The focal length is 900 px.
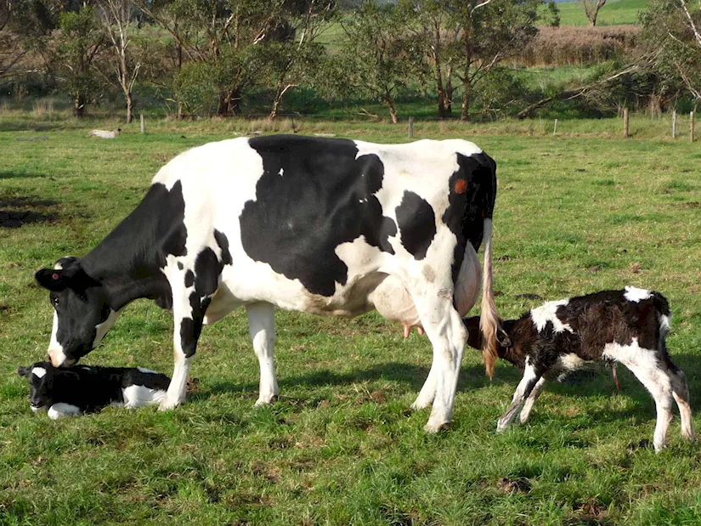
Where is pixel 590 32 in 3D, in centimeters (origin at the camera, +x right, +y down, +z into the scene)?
(1881, -1802, 7030)

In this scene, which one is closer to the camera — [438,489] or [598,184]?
[438,489]

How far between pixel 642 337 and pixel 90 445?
4340 mm

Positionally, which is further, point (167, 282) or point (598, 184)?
point (598, 184)

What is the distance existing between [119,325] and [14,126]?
38.6 meters

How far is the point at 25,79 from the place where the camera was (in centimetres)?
6180

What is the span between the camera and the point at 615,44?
67.2m

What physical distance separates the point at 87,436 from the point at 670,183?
17643 mm

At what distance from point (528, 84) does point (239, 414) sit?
54.7 metres

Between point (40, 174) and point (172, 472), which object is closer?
point (172, 472)

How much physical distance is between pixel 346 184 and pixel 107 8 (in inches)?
2111

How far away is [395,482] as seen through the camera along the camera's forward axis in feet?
20.2

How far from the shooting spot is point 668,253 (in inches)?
574

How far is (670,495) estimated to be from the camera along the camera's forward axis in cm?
588

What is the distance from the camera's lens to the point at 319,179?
24.9 feet

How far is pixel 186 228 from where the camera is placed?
785 cm

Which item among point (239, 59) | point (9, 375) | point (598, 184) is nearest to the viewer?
point (9, 375)

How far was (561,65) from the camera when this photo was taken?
67395 millimetres

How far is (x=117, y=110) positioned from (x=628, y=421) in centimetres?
5427

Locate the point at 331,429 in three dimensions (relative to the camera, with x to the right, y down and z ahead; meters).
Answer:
(-0.15, 1.35, 7.25)

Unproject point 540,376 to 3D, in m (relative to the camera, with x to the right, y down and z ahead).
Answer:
(1.56, 0.92, 7.34)

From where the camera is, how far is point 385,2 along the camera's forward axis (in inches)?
2193

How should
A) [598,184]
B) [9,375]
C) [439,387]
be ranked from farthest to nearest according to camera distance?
[598,184], [9,375], [439,387]
